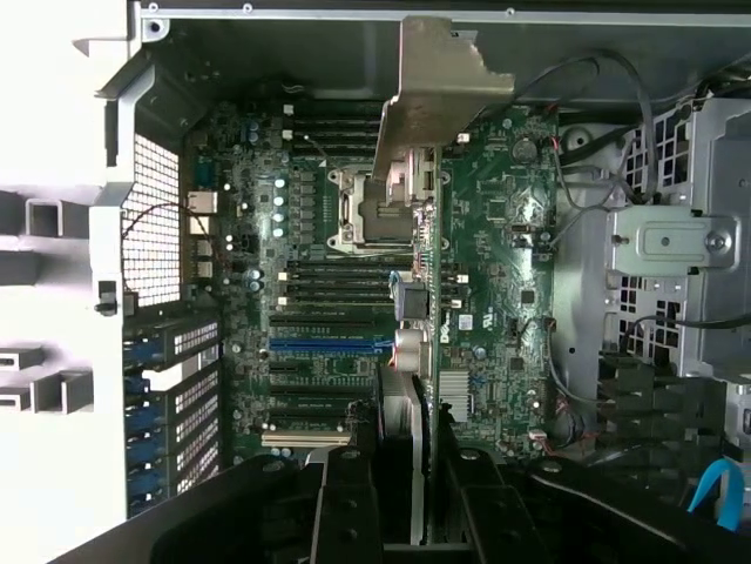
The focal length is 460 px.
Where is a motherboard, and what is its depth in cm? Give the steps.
Pixel: (306, 253)
Edges: (196, 282), (552, 275)
Size in the image = sqrt((552 - 196)**2 + (282 - 275)**2) = 356 px
Real size ~ 30.3 cm
Distance = focal length * real size / size in the image = 460 * 30.3 / 356 = 39.2 cm
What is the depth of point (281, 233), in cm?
38.9
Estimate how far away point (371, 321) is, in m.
0.396
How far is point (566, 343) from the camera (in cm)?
41.2
